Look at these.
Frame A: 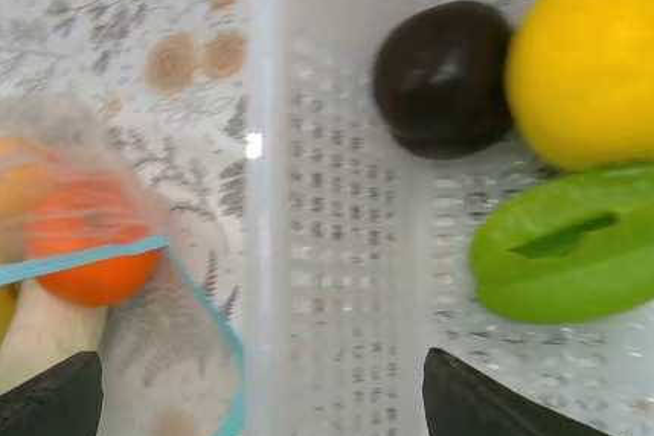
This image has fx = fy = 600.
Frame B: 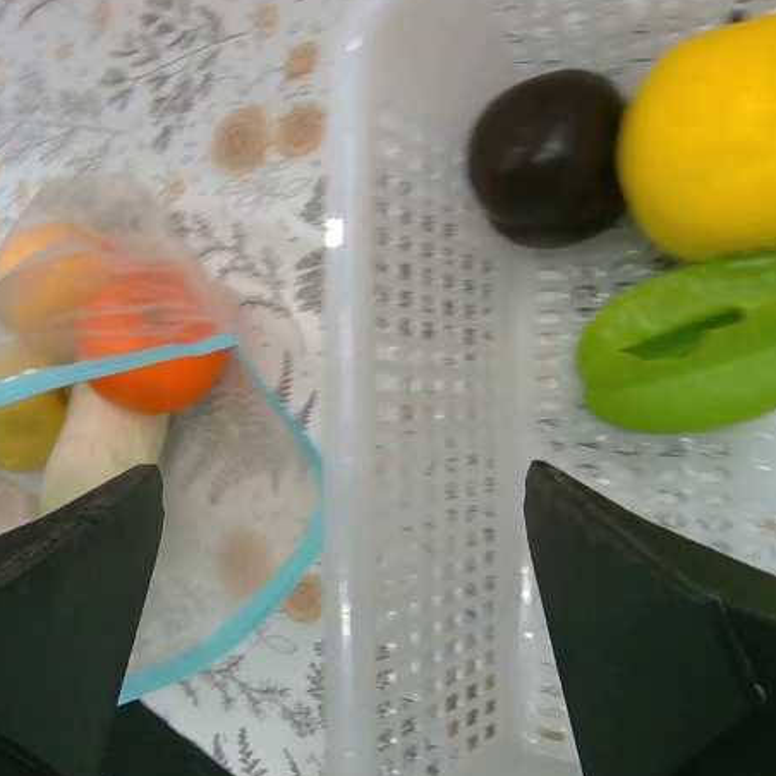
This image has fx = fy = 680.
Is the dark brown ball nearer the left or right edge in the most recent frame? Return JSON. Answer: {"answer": "right"}
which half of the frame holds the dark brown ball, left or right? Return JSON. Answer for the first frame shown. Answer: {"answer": "right"}
